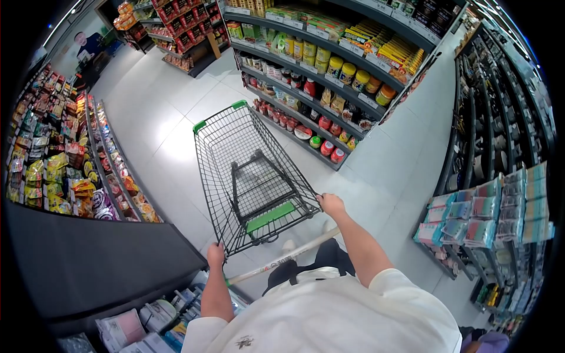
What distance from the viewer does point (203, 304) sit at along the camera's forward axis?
1.159ft

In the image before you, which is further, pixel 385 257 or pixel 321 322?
pixel 385 257

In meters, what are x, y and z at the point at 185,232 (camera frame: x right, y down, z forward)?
(-0.926, 0.492, 1.475)

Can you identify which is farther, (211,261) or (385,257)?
(211,261)

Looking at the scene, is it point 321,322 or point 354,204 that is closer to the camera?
point 321,322

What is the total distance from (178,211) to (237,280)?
1.237m

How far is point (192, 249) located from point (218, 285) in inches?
44.51

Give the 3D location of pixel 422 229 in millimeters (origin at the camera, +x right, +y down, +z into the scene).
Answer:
(1224, 443, 1214)

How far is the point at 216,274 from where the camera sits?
508 mm

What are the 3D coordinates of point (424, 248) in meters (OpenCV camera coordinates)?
(1.401, 0.692, 1.310)

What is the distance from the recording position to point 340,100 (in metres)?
0.886

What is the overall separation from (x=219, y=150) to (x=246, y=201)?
0.411m

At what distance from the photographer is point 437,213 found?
115.8cm

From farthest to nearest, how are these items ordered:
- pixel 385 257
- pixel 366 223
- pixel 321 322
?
pixel 366 223, pixel 385 257, pixel 321 322

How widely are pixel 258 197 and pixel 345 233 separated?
76.3 cm

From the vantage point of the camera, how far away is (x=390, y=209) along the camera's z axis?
5.136 ft

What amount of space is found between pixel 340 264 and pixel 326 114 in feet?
2.758

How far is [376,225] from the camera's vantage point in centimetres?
155.3

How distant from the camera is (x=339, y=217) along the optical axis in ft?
1.859

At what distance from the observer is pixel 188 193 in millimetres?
1541

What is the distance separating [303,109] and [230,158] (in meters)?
0.623

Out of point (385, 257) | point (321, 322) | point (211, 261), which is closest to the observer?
point (321, 322)

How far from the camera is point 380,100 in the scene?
2.288ft
